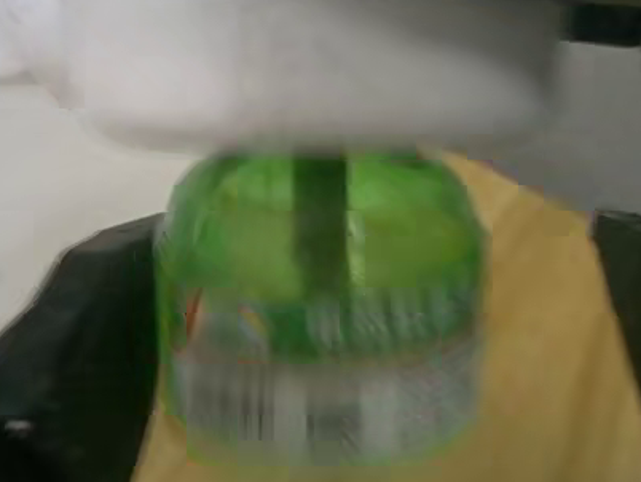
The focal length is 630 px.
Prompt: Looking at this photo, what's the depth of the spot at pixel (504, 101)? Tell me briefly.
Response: Around 2.3 inches.

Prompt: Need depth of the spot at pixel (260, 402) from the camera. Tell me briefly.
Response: About 3.1 inches from the camera.

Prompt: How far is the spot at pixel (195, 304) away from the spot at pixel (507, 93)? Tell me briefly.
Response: Straight line: 1.8 inches.

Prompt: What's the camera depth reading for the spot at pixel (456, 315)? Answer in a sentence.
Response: It's 3.2 inches away.

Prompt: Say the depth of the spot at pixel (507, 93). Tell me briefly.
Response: Estimated at 2.3 inches.

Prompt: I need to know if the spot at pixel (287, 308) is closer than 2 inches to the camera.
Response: no

